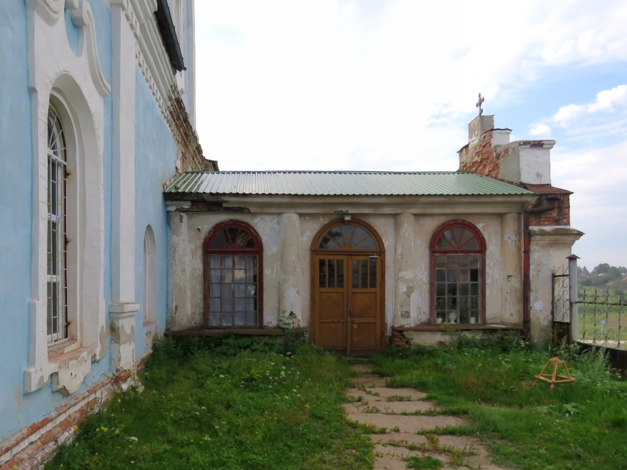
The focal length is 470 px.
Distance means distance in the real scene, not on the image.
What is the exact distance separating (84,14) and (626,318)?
9.01 meters

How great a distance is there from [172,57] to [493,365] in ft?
25.3

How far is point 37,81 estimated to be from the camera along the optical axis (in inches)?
142

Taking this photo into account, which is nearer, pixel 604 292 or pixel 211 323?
pixel 604 292

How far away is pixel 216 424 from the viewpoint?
488 centimetres

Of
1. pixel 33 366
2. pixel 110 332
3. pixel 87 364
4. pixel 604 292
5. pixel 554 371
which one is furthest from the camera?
pixel 604 292

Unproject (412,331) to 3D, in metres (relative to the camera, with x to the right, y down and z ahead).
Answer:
(1.91, 1.87, 9.08)

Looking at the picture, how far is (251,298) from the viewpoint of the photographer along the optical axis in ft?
29.7

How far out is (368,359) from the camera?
8.88 meters

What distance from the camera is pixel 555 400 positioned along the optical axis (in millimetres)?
5936

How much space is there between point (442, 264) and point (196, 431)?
612 cm

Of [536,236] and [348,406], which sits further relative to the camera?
[536,236]

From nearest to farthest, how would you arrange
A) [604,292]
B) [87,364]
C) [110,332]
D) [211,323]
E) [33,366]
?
[33,366] → [87,364] → [110,332] → [604,292] → [211,323]

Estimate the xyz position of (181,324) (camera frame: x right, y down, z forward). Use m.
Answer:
(-2.48, 1.67, 8.79)

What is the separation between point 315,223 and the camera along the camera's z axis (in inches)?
364

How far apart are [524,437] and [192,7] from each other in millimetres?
13670

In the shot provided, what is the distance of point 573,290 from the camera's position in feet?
28.5

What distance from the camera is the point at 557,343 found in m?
8.97

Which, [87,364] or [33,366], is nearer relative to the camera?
[33,366]

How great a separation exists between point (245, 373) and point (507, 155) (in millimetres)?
7563

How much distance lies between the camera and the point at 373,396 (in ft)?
21.6

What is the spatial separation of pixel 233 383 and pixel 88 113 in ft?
12.4

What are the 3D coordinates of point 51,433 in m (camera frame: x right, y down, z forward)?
(-2.12, 1.61, 3.80)
